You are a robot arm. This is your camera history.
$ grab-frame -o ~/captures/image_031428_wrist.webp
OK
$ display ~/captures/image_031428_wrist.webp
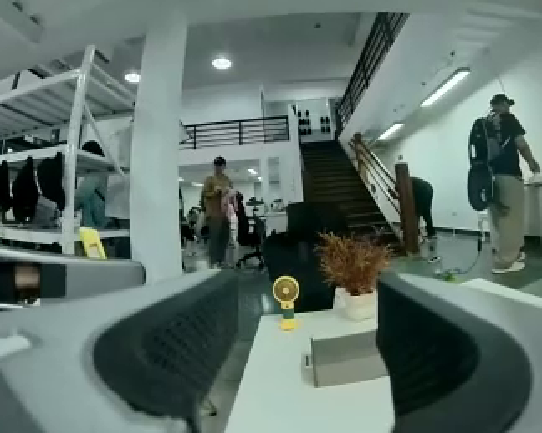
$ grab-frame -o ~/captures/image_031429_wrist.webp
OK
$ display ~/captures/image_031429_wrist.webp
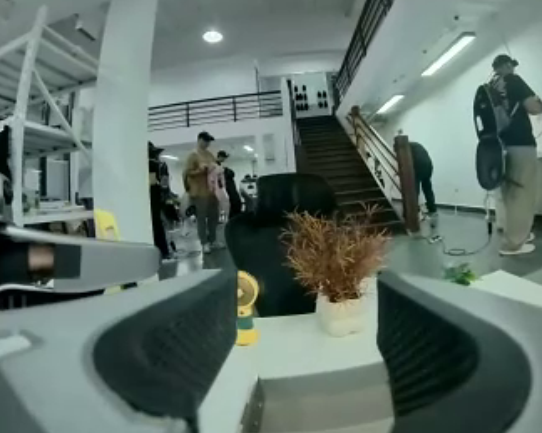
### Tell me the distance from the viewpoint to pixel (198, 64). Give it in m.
5.63 m

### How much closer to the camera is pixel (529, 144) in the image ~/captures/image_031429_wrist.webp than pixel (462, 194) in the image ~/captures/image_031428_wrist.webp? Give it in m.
1.95 m

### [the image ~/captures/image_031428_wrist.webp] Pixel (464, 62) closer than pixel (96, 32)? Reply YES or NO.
NO

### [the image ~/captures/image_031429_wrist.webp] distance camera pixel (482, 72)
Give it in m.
2.17 m

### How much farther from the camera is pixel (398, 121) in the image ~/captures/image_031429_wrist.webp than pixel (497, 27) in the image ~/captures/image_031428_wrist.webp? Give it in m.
2.74 m

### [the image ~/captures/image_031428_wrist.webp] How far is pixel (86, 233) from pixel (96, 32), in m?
2.49 m

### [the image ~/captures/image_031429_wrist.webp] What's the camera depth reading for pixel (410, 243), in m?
2.66 m

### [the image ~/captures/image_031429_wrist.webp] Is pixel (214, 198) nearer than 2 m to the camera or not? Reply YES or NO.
NO

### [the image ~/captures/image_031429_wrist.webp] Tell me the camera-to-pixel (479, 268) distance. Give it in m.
1.64 m

